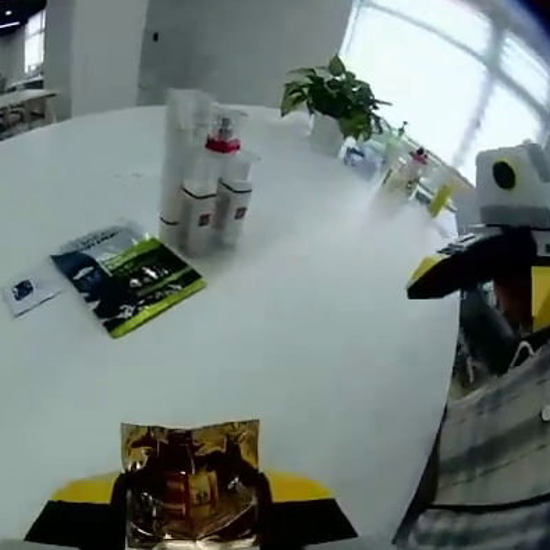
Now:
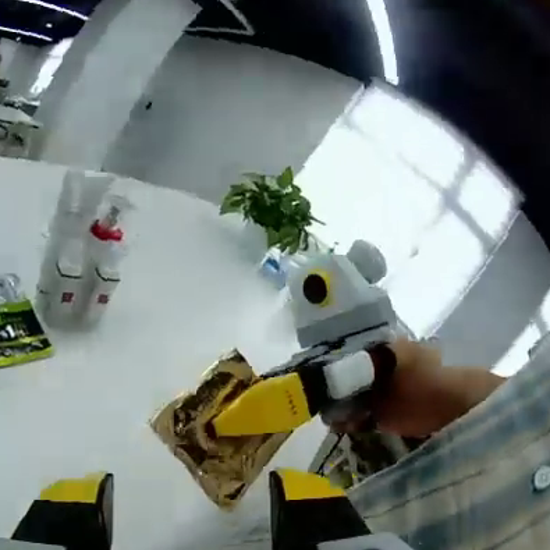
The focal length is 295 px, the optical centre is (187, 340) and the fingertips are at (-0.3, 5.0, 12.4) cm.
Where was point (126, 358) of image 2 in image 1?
[278, 269]
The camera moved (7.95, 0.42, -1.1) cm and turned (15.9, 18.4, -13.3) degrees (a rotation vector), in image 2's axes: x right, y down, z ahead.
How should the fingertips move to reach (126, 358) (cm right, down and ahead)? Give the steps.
In image 1: (278, 269)
Lens distortion: too large to triangulate
Estimated depth ≈ 37.5 cm
Right of the camera ≈ -8.0 cm
Down from the camera ≈ 2.3 cm
Offset = (right, down, depth) - fingertips = (-8.0, 2.3, 37.5) - (-0.3, 5.0, 12.4) = (-7.7, -2.7, 25.1) cm
Is that point where the fingertips would close? no
